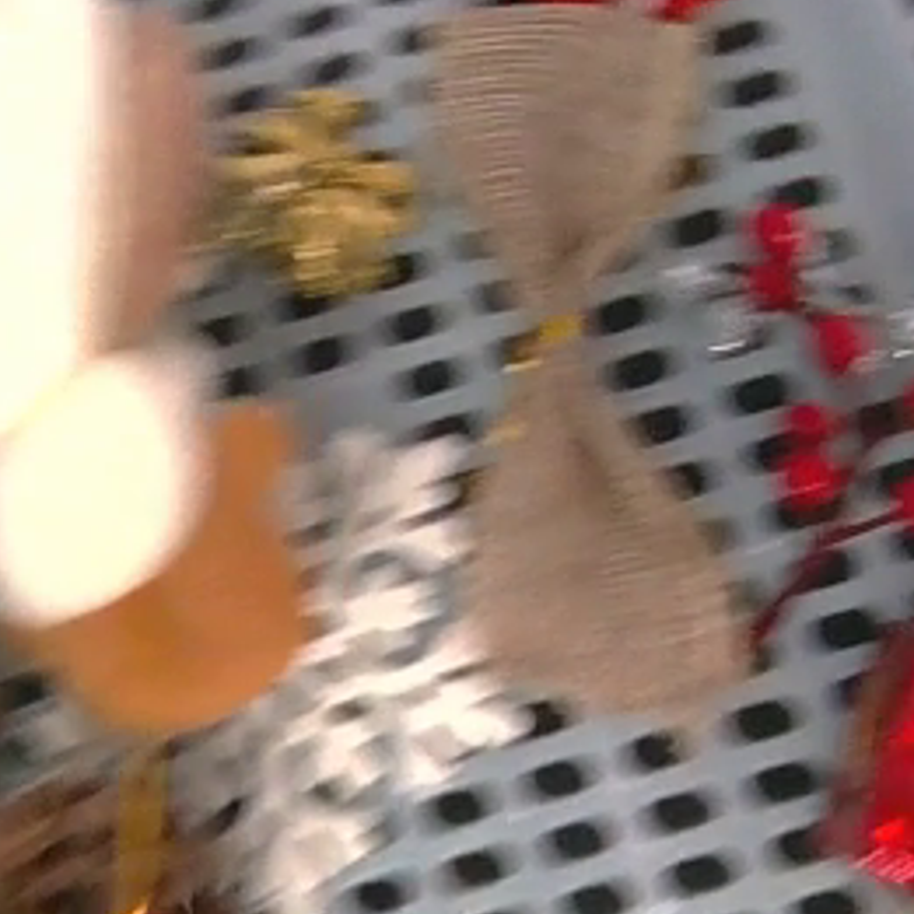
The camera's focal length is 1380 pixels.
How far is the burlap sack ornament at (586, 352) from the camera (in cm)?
21.1
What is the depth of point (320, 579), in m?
0.216
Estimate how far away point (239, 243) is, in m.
0.228
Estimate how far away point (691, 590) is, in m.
0.201
